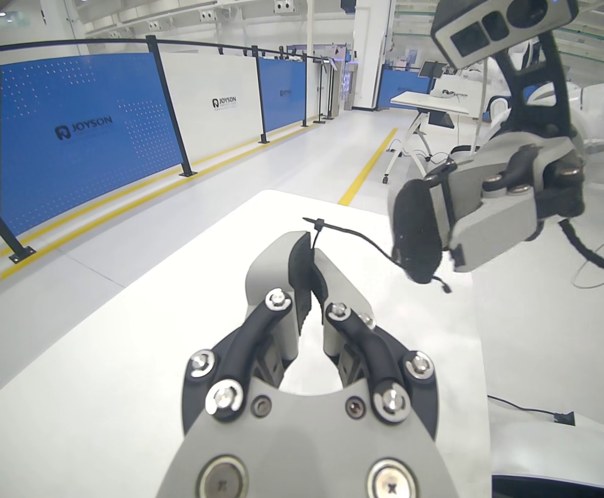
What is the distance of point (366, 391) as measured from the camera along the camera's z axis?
6.3cm

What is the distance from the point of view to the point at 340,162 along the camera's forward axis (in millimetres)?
2797

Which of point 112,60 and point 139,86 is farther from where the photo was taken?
point 139,86

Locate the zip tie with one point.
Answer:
(349, 232)

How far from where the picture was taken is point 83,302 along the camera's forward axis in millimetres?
1179

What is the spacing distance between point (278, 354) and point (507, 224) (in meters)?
0.11

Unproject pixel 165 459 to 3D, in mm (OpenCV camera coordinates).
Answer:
(-156, 231, 229)

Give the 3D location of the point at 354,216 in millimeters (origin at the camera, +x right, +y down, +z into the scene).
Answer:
(132, -92, 622)

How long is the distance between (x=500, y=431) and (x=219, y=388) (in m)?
1.06

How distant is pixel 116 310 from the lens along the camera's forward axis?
1.226 feet

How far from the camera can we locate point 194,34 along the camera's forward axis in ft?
14.04

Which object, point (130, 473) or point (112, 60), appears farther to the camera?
point (112, 60)

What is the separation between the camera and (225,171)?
8.459 ft

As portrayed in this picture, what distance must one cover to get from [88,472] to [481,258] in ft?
1.35

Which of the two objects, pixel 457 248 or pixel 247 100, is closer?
pixel 457 248

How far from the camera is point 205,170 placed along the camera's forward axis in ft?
8.53

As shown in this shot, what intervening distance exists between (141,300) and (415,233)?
1.506 feet

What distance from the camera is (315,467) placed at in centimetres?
5.0
